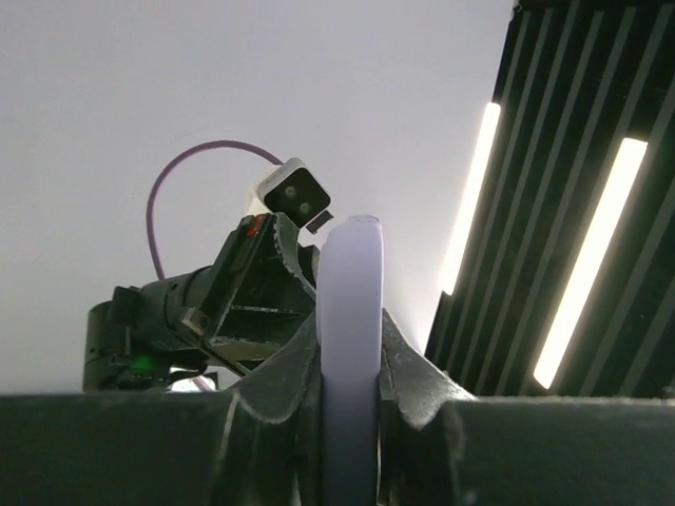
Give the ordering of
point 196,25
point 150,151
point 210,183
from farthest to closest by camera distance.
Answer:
point 210,183
point 150,151
point 196,25

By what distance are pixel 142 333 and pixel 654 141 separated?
1.918 m

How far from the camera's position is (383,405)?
7.3 centimetres

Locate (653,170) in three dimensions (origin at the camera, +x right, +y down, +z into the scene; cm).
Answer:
(120.7, -31.7, 166.8)

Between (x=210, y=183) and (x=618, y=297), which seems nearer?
(x=210, y=183)

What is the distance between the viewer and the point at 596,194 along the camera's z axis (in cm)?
197.2

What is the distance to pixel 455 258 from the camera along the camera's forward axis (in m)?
2.841

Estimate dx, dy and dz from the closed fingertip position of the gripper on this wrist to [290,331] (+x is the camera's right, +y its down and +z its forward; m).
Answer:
(-0.030, 0.023, 0.102)

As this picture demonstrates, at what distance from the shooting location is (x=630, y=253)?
1.809 metres

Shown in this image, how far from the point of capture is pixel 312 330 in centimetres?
11.5

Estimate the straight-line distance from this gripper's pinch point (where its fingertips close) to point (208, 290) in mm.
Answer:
151

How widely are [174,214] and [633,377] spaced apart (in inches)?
73.03

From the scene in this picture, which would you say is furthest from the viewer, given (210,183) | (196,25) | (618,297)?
(618,297)

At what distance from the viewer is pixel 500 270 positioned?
2535mm

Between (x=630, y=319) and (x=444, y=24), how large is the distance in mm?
1582

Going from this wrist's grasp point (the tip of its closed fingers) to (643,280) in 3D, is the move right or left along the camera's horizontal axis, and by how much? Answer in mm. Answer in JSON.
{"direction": "right", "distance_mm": 1187}

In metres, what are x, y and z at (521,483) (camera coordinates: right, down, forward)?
(0.012, 0.016, 0.030)

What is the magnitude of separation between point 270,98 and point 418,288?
1.613ft

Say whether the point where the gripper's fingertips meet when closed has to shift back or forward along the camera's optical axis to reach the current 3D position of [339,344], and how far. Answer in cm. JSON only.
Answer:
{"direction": "back", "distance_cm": 5.9}

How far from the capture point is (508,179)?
2452 millimetres

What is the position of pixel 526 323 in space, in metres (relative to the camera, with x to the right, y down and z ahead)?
(0.975, 0.361, 2.283)

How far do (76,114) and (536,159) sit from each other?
2.116 metres

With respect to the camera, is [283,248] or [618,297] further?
[618,297]

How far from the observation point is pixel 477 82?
2.655 feet

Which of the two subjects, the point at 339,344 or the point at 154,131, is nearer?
the point at 339,344

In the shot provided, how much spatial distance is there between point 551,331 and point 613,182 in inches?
29.61

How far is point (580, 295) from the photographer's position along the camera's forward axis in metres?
1.937
